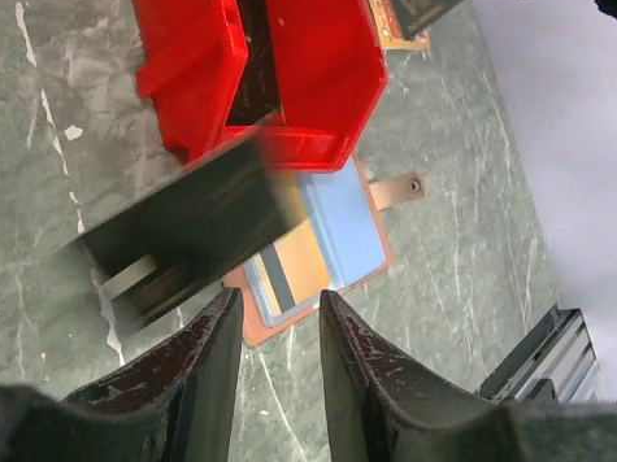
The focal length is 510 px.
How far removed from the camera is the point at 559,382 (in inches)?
23.78

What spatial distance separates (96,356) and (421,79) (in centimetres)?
41.4

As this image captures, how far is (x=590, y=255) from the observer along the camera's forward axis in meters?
0.693

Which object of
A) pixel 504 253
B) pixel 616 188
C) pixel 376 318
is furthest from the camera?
pixel 616 188

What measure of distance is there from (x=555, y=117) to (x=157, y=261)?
2.040 ft

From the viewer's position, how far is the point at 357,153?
1.314 ft

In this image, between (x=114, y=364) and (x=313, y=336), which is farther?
(x=313, y=336)

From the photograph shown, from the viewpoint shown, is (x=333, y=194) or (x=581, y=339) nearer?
(x=333, y=194)

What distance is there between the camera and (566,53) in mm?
655

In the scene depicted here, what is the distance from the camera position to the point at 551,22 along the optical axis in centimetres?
65.8

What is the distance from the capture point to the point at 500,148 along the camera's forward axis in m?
0.634

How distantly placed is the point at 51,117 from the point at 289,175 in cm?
14.0

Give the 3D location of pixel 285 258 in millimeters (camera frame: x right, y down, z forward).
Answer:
(-14, 16, 300)

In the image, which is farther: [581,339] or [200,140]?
[581,339]

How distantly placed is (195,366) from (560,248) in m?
0.724

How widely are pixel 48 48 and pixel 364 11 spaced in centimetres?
17.1

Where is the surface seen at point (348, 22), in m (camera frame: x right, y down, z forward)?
(0.023, -0.123, 0.302)

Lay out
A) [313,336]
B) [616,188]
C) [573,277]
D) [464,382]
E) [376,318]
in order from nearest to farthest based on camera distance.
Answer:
[313,336], [376,318], [464,382], [616,188], [573,277]

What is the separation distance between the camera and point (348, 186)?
1.191ft

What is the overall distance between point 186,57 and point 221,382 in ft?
0.589

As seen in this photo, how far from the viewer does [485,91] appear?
0.635 metres

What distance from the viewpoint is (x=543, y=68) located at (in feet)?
2.207

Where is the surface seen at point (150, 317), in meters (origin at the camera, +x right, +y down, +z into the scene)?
(-0.075, 0.041, 0.235)
